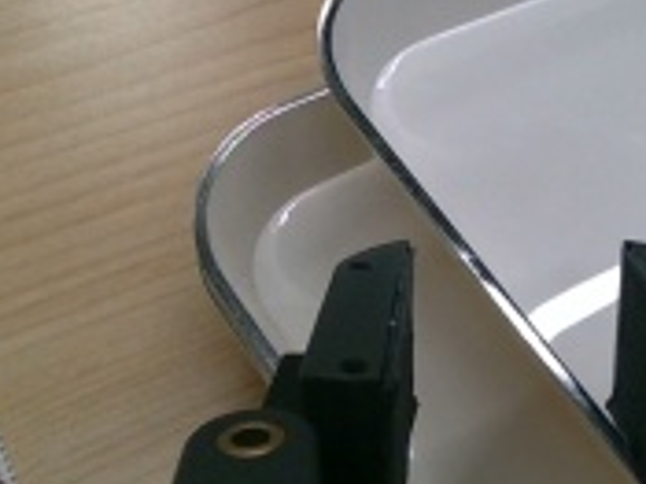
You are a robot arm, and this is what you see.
i need the depth for the spot at [555, 219]
Reply in plain English.
=> Its depth is about 0.160 m.
How far away does the spot at [492, 452] sit from the point where this was shot? Reply in plain English.
=> I'd estimate 0.124 m.
The spot at [555, 219] and the spot at [160, 193]: distance? Reply in plain English.
=> Around 0.082 m.
Based on this photo, what's the distance between the spot at [463, 38] and the spot at [127, 182]? Reply in plain English.
=> Just about 0.082 m.
At what distance from the camera does the spot at [463, 38] appear? Reply in plain English.
=> 0.186 m from the camera.
Is the gap between the camera and the spot at [160, 193] smaller than 0.1 m? Yes or no?
=> no
Looking at this photo, what's the depth of the spot at [127, 182]? Reply in plain English.
=> It's roughly 0.176 m from the lens.
